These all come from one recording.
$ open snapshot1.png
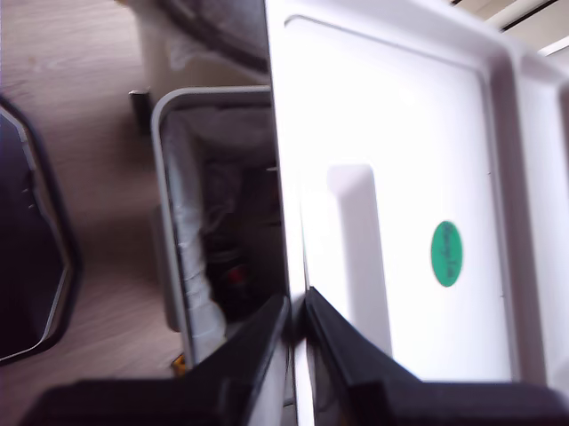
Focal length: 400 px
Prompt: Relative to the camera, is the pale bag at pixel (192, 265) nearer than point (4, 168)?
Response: yes

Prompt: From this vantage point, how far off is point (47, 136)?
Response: In camera coordinates, point (47, 136) has a depth of 83.2 centimetres.

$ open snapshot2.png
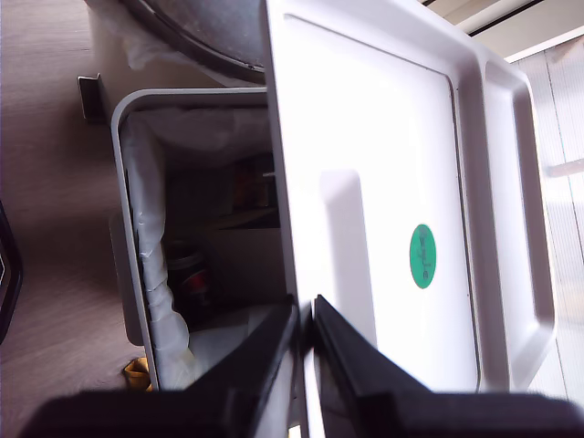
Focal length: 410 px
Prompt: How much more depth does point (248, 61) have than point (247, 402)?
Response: In this image, point (248, 61) is behind point (247, 402) by roughly 25.7 centimetres.

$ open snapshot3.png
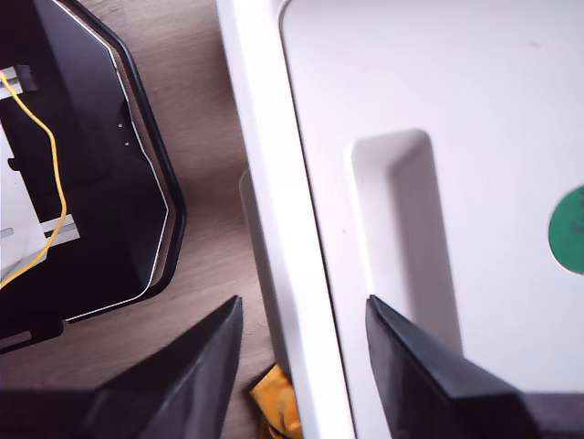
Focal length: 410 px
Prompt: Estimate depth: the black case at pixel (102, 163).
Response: Seen from the camera, the black case at pixel (102, 163) lies at a depth of 69.0 centimetres.

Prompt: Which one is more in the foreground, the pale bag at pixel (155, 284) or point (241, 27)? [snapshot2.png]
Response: Depth-wise, of the pale bag at pixel (155, 284) and point (241, 27), the nearer is the pale bag at pixel (155, 284).

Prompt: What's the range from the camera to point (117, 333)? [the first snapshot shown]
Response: As far as I can tell, point (117, 333) is 88.5 centimetres from the camera.

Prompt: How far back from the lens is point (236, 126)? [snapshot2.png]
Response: Looking through the camera, point (236, 126) is about 36.3 centimetres away.

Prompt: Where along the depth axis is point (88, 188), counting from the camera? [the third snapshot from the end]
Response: The distance between the lens and point (88, 188) is 86.1 centimetres.

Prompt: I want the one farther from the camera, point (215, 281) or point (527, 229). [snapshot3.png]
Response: Checking point (215, 281) against point (527, 229), the farther from the camera turns out to be point (215, 281).

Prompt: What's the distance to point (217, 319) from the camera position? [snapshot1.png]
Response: From the lens, point (217, 319) is about 30.8 centimetres away.

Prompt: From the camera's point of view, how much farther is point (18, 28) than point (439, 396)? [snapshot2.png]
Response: The depth gap between point (439, 396) and the farther point (18, 28) is 73.6 centimetres.

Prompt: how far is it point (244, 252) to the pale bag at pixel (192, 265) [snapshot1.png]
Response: The direct distance between point (244, 252) and the pale bag at pixel (192, 265) works out to 23.5 centimetres.

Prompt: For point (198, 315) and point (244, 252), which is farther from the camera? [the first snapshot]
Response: Of the two, point (198, 315) and point (244, 252), the farther is point (244, 252).

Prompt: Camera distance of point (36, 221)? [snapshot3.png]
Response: As far as I can tell, point (36, 221) is 68.0 centimetres from the camera.

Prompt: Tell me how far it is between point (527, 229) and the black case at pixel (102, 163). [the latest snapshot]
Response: The black case at pixel (102, 163) lies at a distance from point (527, 229) of about 67.4 centimetres.

